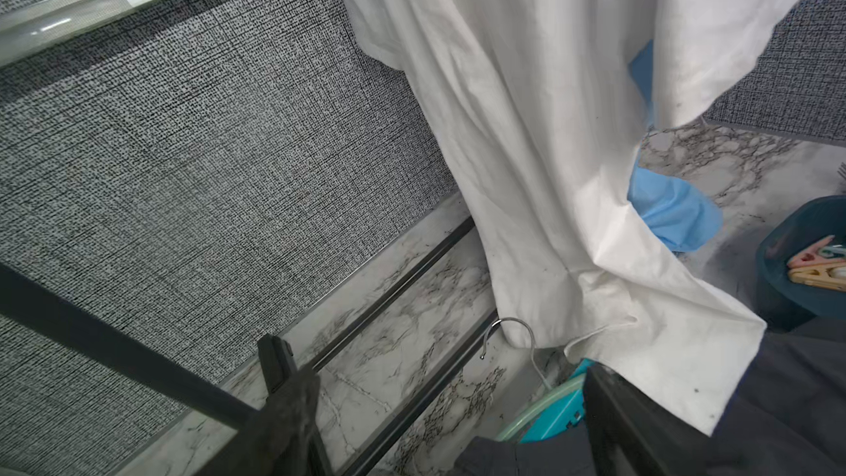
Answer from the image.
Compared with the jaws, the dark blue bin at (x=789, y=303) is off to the right.
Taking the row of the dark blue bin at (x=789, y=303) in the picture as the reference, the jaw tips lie below it.
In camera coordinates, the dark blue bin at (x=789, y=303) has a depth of 31.0 centimetres.
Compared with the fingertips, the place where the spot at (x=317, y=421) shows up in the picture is lower.
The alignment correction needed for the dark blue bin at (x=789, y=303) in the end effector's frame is 33.2 centimetres right and 13.7 centimetres down.
